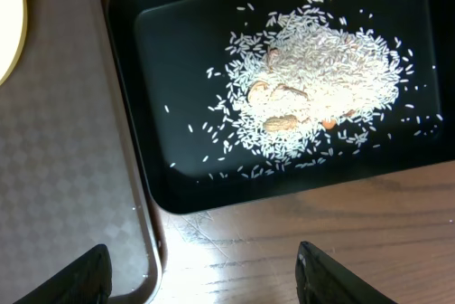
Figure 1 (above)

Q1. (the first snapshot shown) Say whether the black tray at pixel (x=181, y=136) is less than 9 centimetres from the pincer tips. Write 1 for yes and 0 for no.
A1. 0

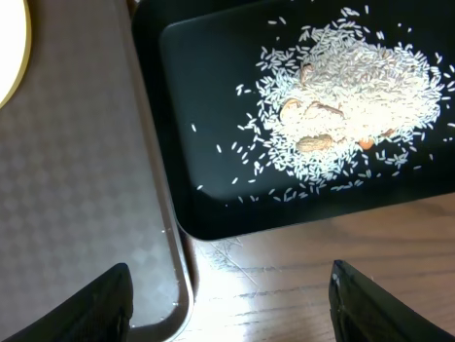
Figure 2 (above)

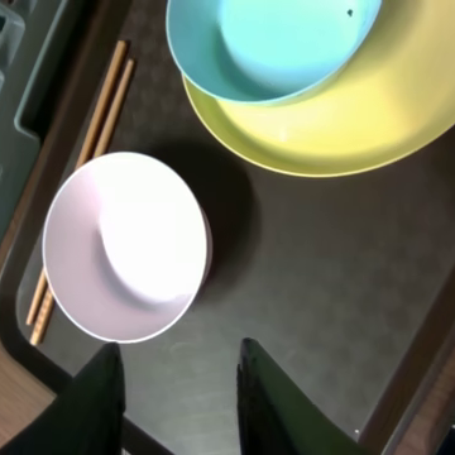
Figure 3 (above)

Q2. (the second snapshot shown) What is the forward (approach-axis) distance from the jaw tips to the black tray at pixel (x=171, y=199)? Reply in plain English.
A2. Along the gripper's pointing direction, the black tray at pixel (x=171, y=199) lies ahead of the fingertips by 14.7 centimetres.

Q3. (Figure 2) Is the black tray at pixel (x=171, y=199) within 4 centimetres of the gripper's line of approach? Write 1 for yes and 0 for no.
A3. 0

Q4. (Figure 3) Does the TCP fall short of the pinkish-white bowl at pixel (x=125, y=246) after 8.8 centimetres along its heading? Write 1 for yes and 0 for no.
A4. 1

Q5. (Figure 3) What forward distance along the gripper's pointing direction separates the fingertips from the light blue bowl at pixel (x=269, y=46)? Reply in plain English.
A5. The approach-axis offset between the TCP and the light blue bowl at pixel (x=269, y=46) is 21.9 centimetres.

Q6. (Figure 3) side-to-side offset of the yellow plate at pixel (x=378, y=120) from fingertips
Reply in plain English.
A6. Measured left/right from the fingertips, the yellow plate at pixel (x=378, y=120) sits 11.9 centimetres to the right.

